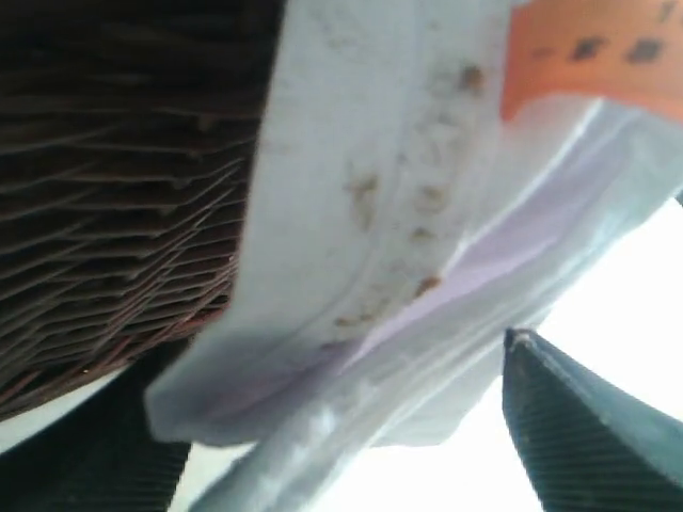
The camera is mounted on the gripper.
From the viewpoint of this photo, the spot at pixel (85, 252) is 0.141 m away.
From the viewpoint of this photo, the spot at pixel (582, 337) is 0.486 m away.
From the viewpoint of this photo, the spot at pixel (224, 114) is 0.118 m away.
From the viewpoint of this photo, the spot at pixel (191, 125) is 0.115 m away.
From the viewpoint of this photo, the spot at pixel (640, 350) is 0.522 m away.
From the viewpoint of this photo, the spot at pixel (635, 319) is 0.553 m away.
